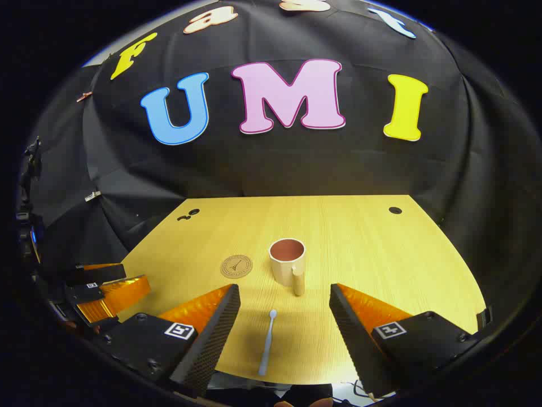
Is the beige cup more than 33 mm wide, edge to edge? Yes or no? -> Yes
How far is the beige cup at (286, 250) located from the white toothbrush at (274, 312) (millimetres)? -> 154
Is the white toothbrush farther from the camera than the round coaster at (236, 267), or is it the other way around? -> round coaster
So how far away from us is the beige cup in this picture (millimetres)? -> 384
